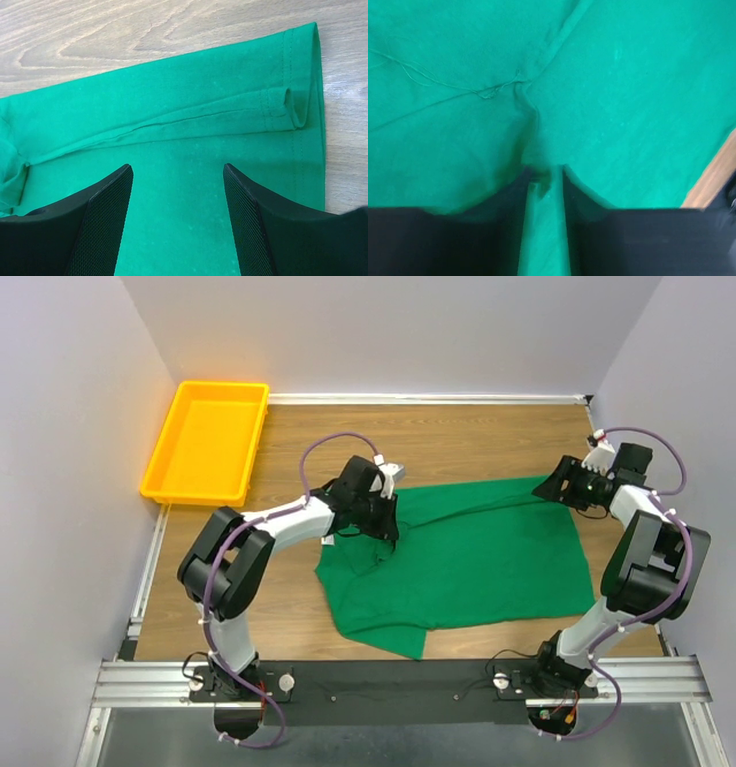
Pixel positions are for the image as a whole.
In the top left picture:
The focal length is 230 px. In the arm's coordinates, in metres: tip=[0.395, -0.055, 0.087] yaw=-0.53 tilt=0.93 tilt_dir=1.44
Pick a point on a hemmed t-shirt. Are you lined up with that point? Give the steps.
Hemmed t-shirt: at (172, 115)
Spot straight below the gripper: (214, 157)
Offset right in the picture ≈ -0.043 m
Offset up in the picture ≈ 0.040 m
Picture right, in the arm's axes = (cos(yaw), sin(yaw)) = (cos(-0.53), sin(-0.53)) = (0.863, -0.506)
Picture up, in the arm's axes = (-sin(yaw), cos(yaw)) = (0.506, 0.863)
Move = offset right × picture right + offset up × picture up = -0.043 × (0.863, -0.506) + 0.040 × (0.506, 0.863) = (-0.017, 0.056) m
New position = tip + move = (0.395, -0.055) + (-0.017, 0.056) = (0.378, 0.001) m
Length of the move = √((-0.017)² + 0.056²) = 0.059 m
Lined up (within 0.02 m)? 0.059 ≥ 0.02, so no
